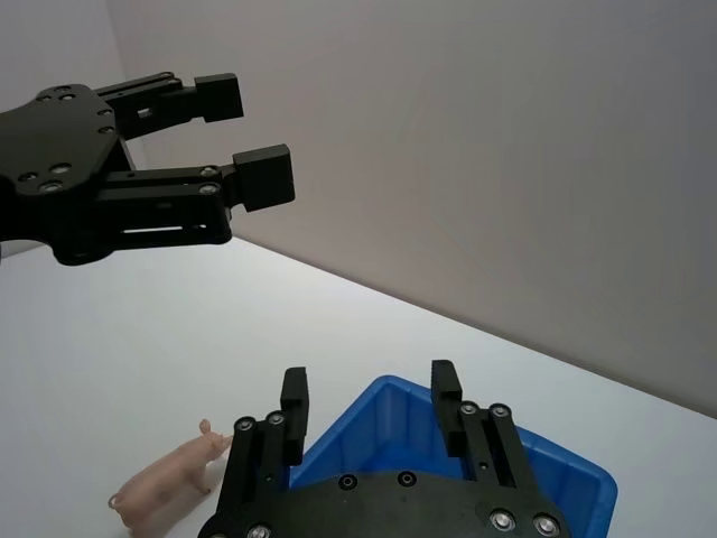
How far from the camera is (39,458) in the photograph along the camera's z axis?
0.399m

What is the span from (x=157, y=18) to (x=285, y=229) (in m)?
0.379

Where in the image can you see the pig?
(169,489)

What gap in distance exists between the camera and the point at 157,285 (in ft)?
2.049

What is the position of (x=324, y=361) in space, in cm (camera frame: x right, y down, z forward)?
(-3.6, 10.1, 48.7)

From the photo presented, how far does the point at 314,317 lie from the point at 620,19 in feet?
1.376

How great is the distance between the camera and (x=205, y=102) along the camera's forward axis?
195mm

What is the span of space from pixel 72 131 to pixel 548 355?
485 millimetres

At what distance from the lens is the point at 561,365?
1.530 feet

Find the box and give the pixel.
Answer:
[538, 471]

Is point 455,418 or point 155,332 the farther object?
point 155,332

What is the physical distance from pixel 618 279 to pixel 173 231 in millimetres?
410

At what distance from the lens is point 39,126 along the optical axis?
147 millimetres

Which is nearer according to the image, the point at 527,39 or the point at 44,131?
the point at 44,131

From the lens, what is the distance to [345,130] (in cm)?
54.0

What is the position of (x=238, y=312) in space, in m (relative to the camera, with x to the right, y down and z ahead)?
(-0.153, 0.055, 0.570)

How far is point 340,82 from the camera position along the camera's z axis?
515mm

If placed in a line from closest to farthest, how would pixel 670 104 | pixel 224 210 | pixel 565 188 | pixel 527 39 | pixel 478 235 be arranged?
pixel 224 210
pixel 670 104
pixel 527 39
pixel 565 188
pixel 478 235

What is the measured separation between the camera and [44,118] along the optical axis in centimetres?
15.2
